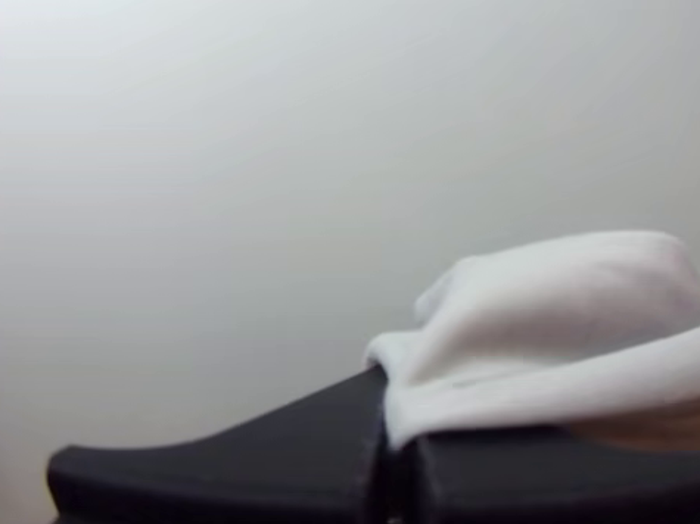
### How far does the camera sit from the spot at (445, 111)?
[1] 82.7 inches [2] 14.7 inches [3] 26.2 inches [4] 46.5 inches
[3] 26.2 inches

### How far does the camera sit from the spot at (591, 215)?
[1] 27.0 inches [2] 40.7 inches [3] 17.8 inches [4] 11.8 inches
[1] 27.0 inches

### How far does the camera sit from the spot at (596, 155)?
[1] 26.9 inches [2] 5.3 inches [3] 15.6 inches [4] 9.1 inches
[1] 26.9 inches

